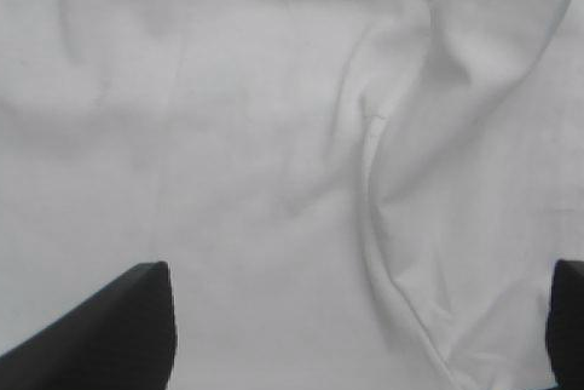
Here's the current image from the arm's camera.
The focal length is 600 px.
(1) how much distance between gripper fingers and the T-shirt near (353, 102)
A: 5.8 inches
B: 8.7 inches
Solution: A
